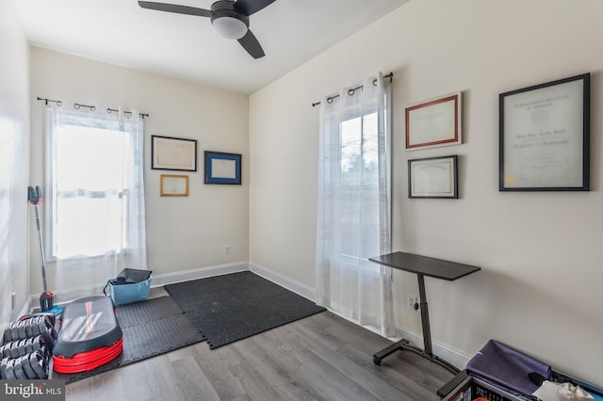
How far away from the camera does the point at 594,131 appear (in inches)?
60.7

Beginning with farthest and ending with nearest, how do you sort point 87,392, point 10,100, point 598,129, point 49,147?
point 49,147
point 10,100
point 87,392
point 598,129

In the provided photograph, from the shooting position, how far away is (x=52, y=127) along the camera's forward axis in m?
3.17

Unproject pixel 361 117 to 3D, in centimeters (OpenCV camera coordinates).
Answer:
(57, -79, 272)

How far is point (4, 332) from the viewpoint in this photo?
207 cm

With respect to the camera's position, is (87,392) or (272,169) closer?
(87,392)

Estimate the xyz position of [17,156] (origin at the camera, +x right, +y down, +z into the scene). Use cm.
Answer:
(-249, -38, 252)

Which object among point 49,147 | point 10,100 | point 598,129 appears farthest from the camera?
point 49,147

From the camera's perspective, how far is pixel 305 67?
353 centimetres

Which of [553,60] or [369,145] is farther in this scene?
[369,145]

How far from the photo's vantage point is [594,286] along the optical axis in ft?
5.07

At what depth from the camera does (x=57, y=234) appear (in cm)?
321

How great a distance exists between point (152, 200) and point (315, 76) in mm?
2653

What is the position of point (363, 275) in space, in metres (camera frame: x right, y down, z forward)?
(0.59, 0.71, 2.73)

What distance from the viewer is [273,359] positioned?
2240 mm

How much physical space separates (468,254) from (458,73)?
4.34ft

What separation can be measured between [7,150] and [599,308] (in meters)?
3.96

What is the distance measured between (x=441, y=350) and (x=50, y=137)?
14.4ft

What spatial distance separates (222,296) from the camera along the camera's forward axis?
3518 mm

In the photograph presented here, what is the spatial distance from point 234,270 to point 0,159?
3.11 m

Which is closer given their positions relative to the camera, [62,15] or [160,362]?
[160,362]

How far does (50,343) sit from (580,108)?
3887 mm

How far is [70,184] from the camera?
10.7ft
